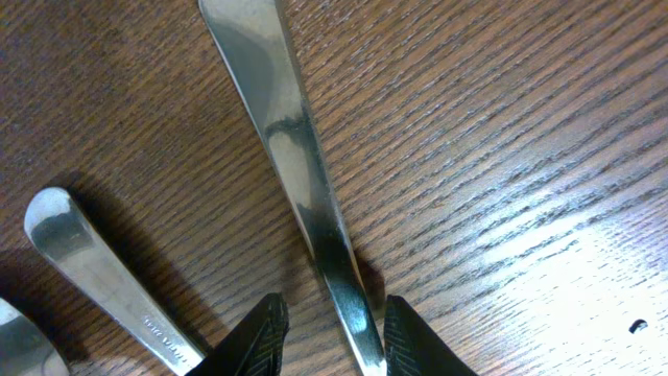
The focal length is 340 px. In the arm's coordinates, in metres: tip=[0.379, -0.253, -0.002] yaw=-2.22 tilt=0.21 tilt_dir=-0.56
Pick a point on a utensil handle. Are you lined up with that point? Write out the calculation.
Utensil handle: at (66, 239)
Spot straight below the gripper: (330, 300)
Gap right in the image: about -0.075 m
Gap up in the image: about 0.019 m
Image right, in the arm's axes = (cos(yaw), sin(yaw)) = (cos(-2.22), sin(-2.22)) = (-0.605, -0.797)
Image up, in the arm's axes = (-sin(yaw), cos(yaw)) = (0.797, -0.605)
Move = gap right * image right + gap up * image up = -0.075 * (-0.605, -0.797) + 0.019 * (0.797, -0.605) = (0.061, 0.048) m
New position = tip + move = (0.379, -0.253) + (0.061, 0.048) = (0.440, -0.205) m
Distance to move = sqrt(0.061^2 + 0.048^2) = 0.078 m
Lined up (within 0.02 m)? 0.078 >= 0.02, so no
